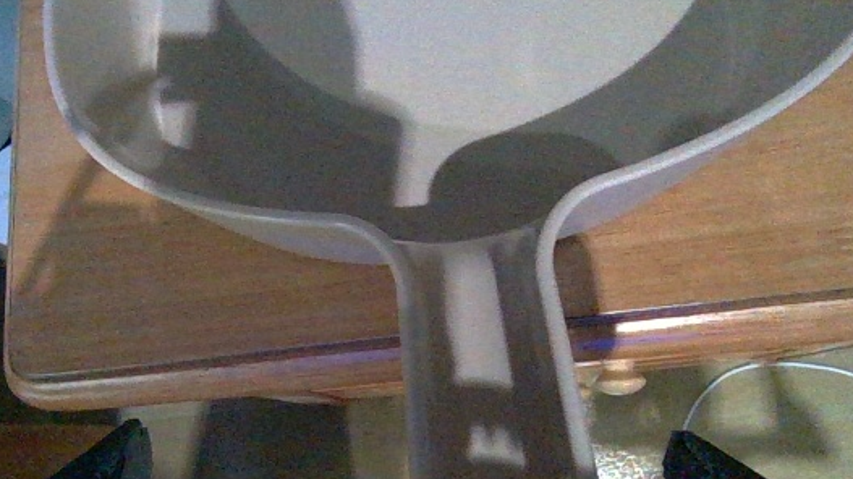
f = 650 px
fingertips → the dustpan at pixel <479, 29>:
6.1 inches
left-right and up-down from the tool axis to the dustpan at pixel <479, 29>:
right by 1.3 inches, up by 1.8 inches
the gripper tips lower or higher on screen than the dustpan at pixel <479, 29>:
lower
